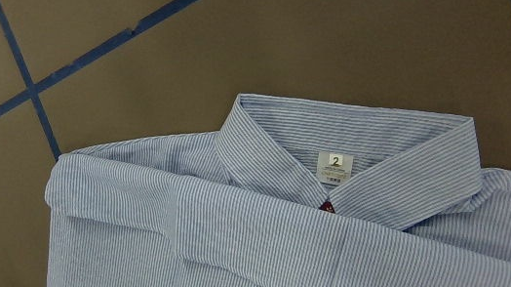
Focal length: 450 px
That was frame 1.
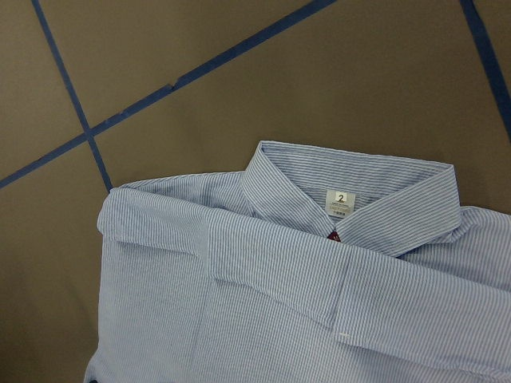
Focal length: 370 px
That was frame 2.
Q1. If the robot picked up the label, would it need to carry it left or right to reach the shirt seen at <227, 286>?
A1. left

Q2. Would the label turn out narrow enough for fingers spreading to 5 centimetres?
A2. Yep.

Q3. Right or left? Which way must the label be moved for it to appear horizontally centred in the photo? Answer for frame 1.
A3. left

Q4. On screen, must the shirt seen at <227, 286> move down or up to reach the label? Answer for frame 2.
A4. up

